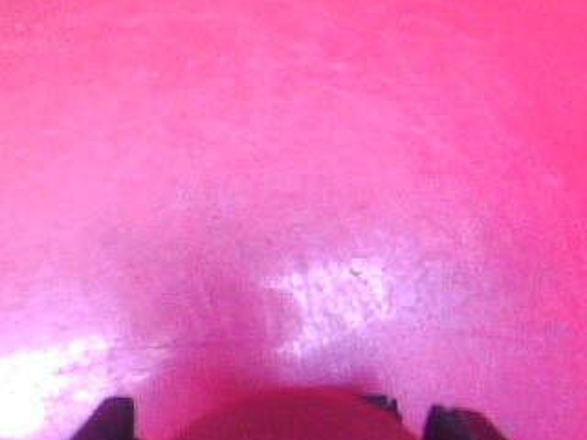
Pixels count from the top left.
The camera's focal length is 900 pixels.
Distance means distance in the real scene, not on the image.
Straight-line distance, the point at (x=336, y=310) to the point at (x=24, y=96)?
7.3 cm.
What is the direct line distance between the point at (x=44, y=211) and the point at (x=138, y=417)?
4.3 cm.
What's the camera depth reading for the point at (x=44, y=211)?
17.2 cm.
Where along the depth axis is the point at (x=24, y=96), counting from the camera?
17.5 cm.
